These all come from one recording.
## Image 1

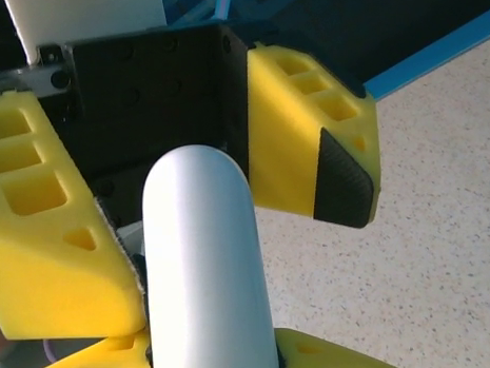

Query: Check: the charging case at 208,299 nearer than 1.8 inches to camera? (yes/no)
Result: no
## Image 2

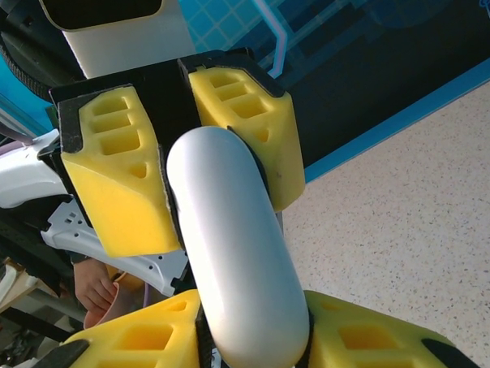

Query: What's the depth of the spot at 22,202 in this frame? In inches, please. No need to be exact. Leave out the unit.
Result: 14
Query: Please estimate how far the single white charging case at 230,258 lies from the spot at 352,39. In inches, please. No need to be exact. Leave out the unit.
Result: 24
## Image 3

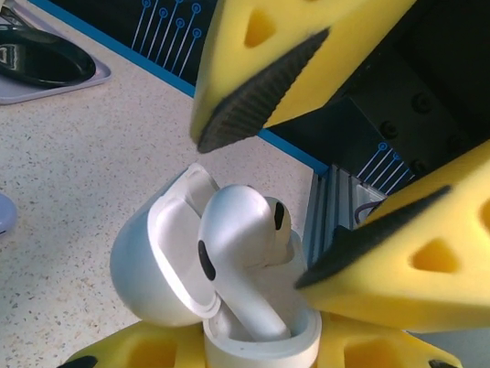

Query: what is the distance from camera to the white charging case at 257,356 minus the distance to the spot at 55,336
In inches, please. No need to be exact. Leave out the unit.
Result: -9
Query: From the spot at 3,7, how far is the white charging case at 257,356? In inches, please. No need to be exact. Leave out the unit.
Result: 28
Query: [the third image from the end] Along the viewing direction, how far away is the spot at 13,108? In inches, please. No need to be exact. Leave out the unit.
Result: 4
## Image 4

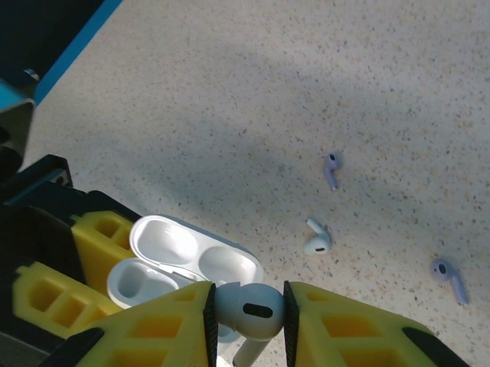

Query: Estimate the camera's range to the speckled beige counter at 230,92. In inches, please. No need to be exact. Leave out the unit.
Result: 14
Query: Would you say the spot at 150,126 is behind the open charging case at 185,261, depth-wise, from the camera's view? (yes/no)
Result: yes
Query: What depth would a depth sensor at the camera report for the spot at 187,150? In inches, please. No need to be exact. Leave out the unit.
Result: 14
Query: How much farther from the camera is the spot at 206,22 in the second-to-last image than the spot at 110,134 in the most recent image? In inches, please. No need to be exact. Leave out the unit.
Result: 10
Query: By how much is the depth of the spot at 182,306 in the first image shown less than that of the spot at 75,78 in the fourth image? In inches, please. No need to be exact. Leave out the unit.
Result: 17
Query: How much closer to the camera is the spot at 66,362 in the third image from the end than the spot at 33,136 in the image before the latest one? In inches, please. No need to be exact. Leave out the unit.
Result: 14
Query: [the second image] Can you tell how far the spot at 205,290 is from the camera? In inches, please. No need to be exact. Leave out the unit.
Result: 3
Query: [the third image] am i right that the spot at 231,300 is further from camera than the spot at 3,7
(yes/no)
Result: no
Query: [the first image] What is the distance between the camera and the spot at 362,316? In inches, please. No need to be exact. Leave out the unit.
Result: 16
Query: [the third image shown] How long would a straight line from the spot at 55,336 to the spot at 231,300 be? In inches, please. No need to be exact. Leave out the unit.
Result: 11
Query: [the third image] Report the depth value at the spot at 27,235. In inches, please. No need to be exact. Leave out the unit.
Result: 13
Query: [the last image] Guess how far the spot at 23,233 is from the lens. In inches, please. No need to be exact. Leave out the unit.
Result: 5
